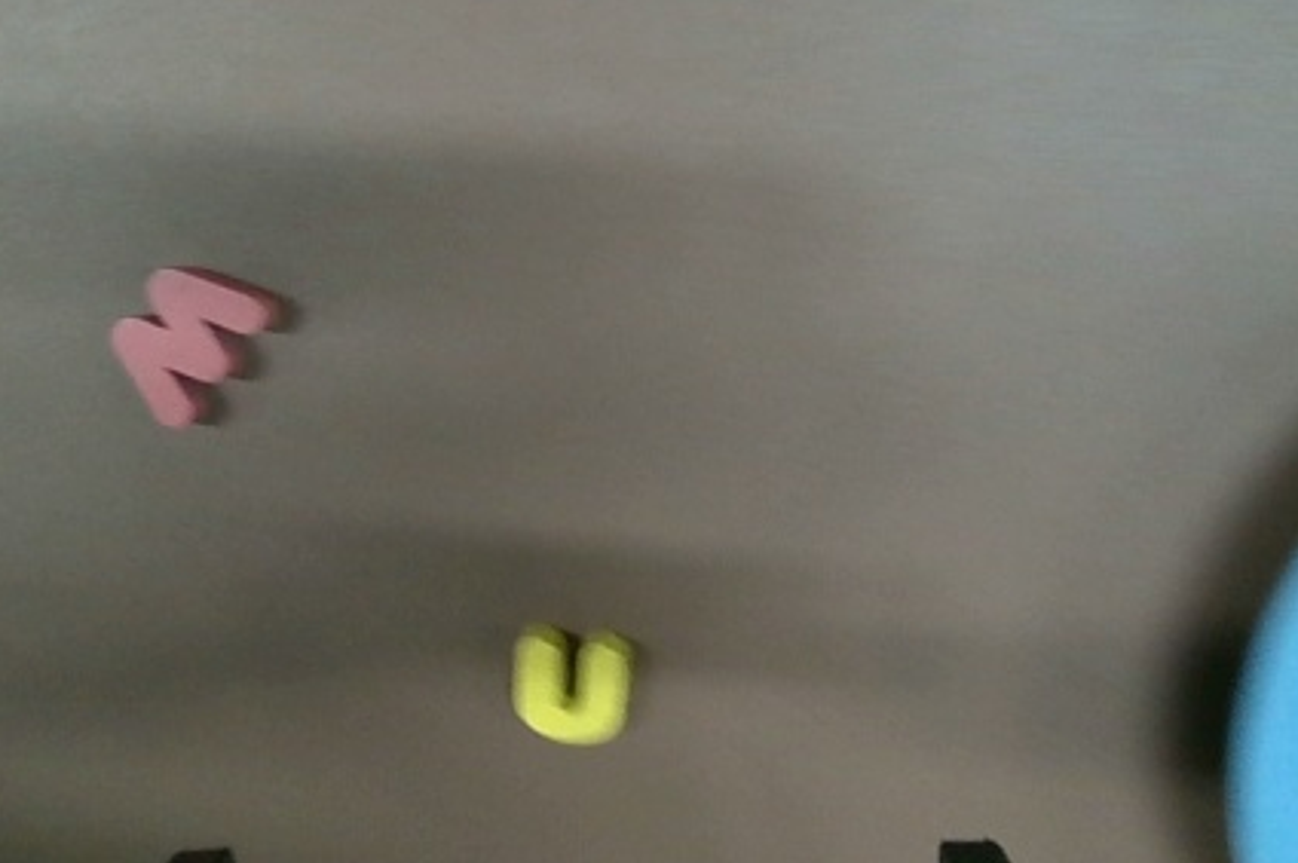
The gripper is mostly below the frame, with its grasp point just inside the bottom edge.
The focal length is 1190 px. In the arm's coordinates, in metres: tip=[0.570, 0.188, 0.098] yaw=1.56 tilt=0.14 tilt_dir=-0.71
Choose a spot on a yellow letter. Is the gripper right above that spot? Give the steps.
Yellow letter: pixel (573, 683)
Spot straight below the gripper: (659, 596)
Offset right in the picture ≈ -0.020 m
Offset up in the picture ≈ -0.020 m
Picture right, in the arm's axes = (cos(yaw), sin(yaw)) = (cos(1.56), sin(1.56)) = (0.011, 1.000)
Picture up, in the arm's axes = (-sin(yaw), cos(yaw)) = (-1.000, 0.011)
Move = offset right · picture right + offset up · picture up = -0.020 · (0.011, 1.000) + (-0.020) · (-1.000, 0.011) = (0.020, -0.020) m
Goal = tip + move = (0.570, 0.188) + (0.020, -0.020) = (0.590, 0.168) m
Distance to move = √(0.020² + (-0.020)²) = 0.028 m
Lined up (within 0.02 m)? 0.028 ≥ 0.02, so no
